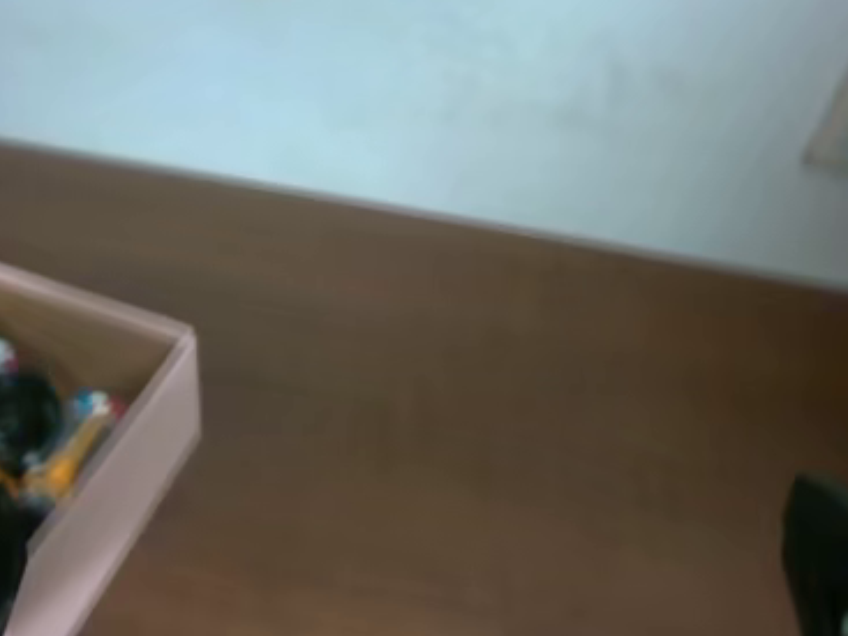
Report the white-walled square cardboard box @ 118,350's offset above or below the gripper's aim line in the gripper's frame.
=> 201 mm down
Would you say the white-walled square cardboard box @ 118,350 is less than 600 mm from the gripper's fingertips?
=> yes
